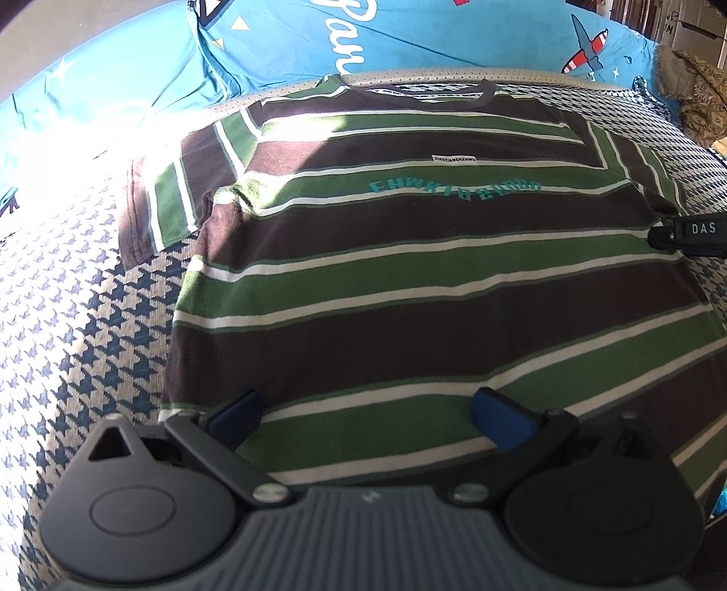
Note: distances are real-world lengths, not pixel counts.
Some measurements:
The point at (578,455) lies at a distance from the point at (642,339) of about 0.133 m.
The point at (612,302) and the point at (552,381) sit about 0.078 m from each other.
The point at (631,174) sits 0.261 m from the camera.
